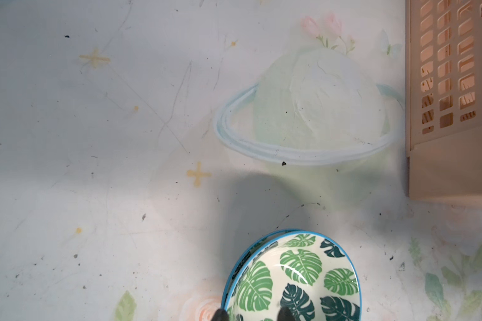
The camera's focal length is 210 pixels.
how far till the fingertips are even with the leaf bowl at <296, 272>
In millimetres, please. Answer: about 92 mm
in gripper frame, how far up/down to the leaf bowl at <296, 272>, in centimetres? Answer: down by 8.0 cm
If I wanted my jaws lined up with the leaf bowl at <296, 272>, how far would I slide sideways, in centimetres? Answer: right by 4.3 cm
